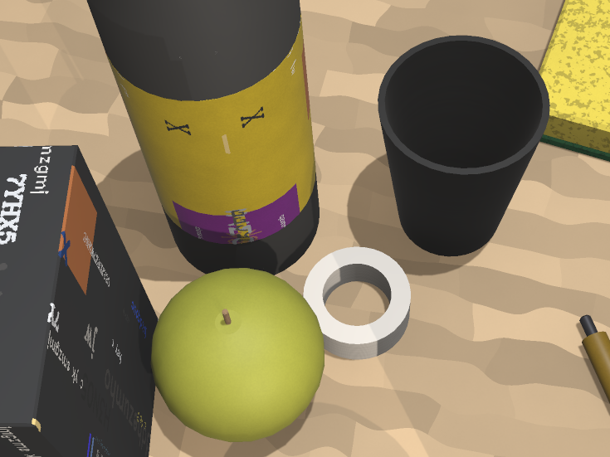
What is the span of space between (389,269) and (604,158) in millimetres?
133

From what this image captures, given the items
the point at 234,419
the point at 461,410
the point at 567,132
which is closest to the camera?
the point at 234,419

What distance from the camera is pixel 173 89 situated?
363 mm

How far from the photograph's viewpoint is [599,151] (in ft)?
1.692

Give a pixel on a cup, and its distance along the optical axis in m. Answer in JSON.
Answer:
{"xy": [461, 128], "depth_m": 0.491}

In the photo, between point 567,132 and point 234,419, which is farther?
point 567,132

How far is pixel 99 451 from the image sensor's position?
1.230 feet

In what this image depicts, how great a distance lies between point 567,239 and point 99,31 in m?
0.255

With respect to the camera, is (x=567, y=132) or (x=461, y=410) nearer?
(x=461, y=410)

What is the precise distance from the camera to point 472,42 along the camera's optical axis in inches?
17.52

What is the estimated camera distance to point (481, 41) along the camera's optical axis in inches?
17.48

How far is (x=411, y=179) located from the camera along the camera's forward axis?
43.6cm

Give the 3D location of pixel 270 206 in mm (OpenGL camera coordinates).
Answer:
(-15, 10, -444)

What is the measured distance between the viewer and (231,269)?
0.438 m

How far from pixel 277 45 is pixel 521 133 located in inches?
5.68

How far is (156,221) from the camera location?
1.700 feet

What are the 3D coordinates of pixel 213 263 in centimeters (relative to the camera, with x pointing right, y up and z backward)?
(-4.4, -1.7, -48.5)
